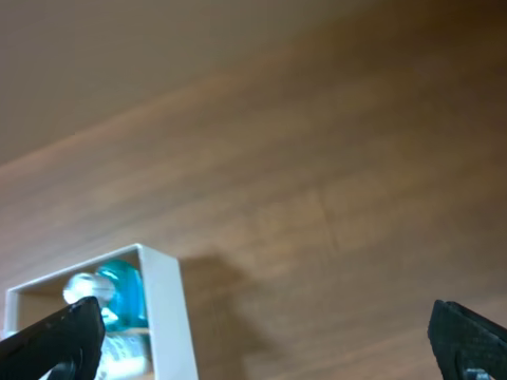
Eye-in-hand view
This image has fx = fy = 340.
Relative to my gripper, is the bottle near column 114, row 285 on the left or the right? Left.
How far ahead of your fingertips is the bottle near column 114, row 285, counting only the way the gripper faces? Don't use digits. Eight inches.
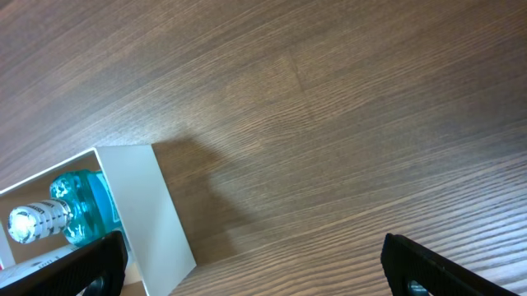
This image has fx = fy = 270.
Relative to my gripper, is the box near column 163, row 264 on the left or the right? Left.
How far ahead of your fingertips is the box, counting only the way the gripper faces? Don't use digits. Six inches.
